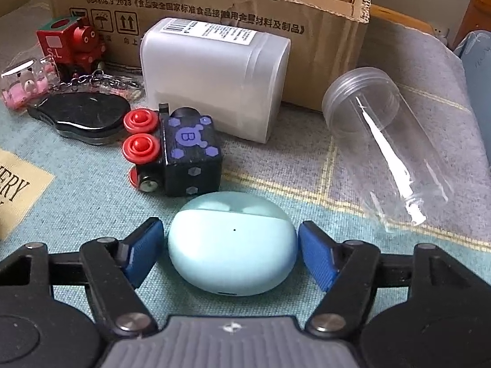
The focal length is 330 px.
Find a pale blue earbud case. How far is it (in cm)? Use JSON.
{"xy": [232, 241], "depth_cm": 12.7}
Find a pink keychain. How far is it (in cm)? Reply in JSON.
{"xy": [25, 82], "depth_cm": 21.5}
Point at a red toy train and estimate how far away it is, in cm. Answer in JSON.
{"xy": [72, 40], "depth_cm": 21.9}
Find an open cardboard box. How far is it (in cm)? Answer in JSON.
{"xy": [207, 9], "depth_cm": 19.7}
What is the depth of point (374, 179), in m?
0.19
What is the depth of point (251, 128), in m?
0.20
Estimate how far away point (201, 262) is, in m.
0.12
